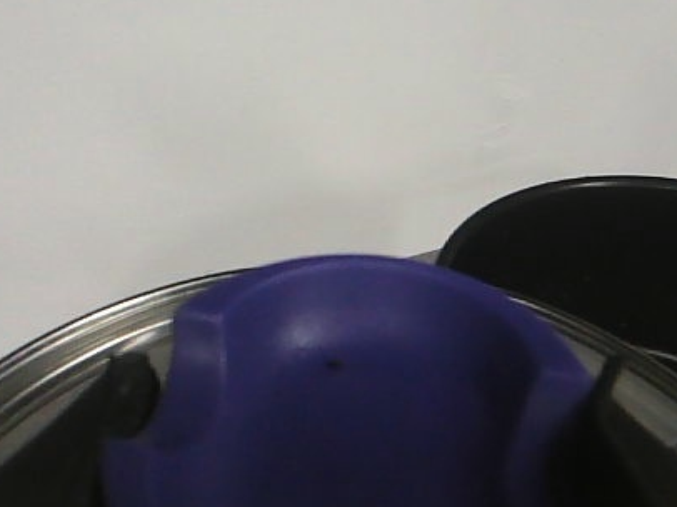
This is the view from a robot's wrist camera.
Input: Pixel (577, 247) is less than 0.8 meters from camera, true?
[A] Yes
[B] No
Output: A
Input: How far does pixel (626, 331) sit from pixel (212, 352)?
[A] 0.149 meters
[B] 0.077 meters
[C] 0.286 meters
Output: C
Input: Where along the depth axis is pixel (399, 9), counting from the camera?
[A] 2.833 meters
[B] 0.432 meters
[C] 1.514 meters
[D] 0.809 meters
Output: B
